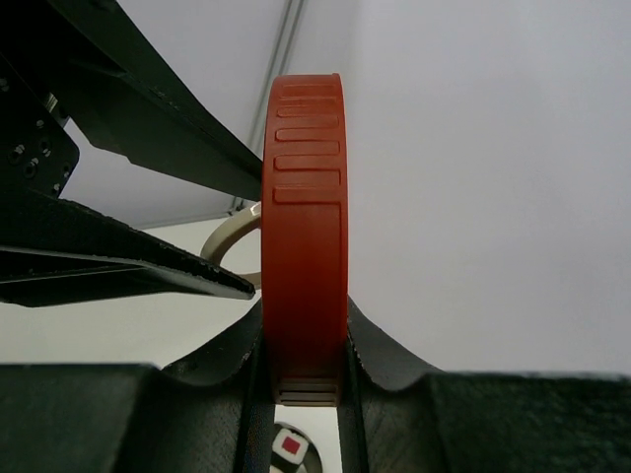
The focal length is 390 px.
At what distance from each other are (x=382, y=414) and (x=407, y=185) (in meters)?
0.62

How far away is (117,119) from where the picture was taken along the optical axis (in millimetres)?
121

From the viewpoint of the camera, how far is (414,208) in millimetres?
646

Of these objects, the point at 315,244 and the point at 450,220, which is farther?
the point at 450,220

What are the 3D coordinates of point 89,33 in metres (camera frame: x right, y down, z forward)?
(-0.056, -0.051, 0.094)

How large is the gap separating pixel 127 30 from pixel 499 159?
1.751ft

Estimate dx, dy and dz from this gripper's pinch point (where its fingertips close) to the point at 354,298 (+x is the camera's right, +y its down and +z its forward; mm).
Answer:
(82, 97, 626)

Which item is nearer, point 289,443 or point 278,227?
point 278,227

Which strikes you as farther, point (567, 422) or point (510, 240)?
point (510, 240)

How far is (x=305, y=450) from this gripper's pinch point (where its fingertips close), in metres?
0.42

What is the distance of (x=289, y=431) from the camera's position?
0.51 meters

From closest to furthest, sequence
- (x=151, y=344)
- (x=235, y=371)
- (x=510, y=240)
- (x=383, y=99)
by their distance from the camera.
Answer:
(x=235, y=371) < (x=510, y=240) < (x=151, y=344) < (x=383, y=99)

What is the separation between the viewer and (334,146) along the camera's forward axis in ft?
0.30

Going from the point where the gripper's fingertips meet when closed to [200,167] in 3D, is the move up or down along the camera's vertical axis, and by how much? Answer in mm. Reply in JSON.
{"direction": "up", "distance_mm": 45}

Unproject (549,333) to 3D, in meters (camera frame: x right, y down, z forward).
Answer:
(0.322, 0.129, 0.526)

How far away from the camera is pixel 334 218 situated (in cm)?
8.8

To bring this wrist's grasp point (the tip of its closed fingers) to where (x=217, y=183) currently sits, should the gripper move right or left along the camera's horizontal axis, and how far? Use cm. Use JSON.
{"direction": "left", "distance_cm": 3.2}

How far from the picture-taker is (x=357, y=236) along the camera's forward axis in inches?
29.29

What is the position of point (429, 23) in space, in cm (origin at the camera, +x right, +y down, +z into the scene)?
(17.1, -32.5, 57.3)

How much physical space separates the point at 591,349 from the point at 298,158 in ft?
1.85

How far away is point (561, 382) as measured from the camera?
3.4cm

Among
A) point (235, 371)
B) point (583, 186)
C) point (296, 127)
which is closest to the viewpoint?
point (235, 371)

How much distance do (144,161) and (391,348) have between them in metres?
0.11

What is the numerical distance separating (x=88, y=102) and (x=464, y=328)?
0.61 m

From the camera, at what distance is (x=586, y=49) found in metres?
0.45

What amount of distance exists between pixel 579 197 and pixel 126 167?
0.76 metres

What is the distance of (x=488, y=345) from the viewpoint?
0.59 m
